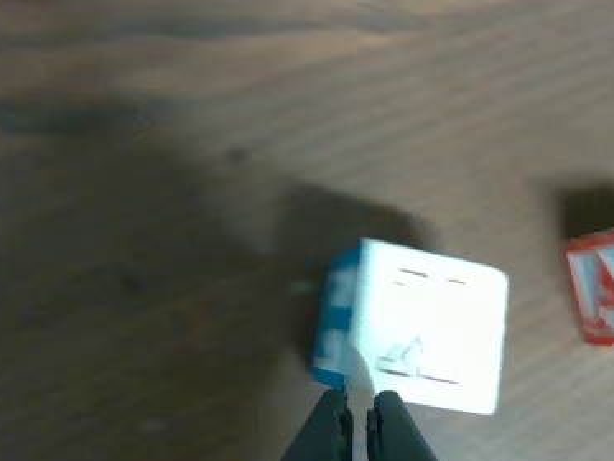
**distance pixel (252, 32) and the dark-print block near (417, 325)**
87 mm

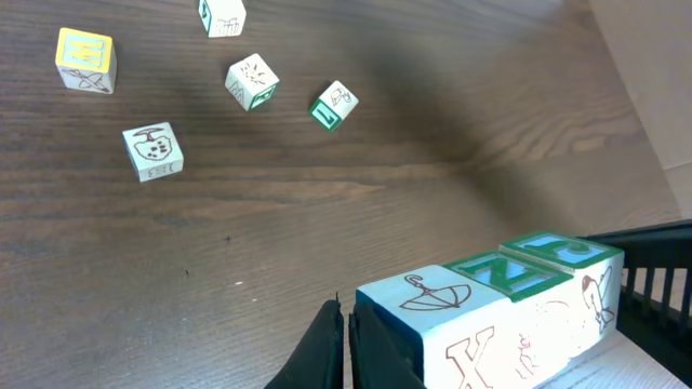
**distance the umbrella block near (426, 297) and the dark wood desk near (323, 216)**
232 mm

